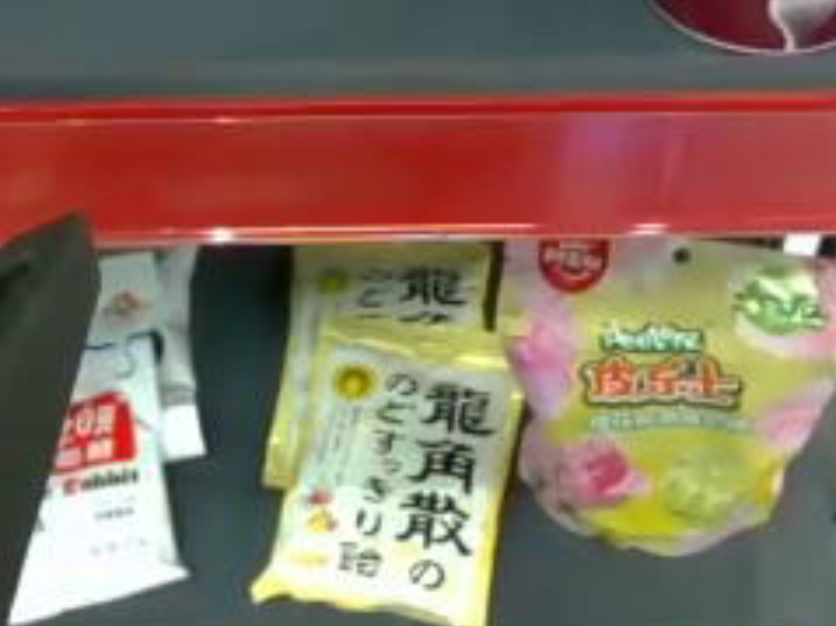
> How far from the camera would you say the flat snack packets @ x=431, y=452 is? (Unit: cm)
Close to 68.0cm.
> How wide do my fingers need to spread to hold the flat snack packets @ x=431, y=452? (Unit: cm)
Looks like 11.7cm.
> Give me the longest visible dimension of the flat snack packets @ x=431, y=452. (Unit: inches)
7.2in, roughly.
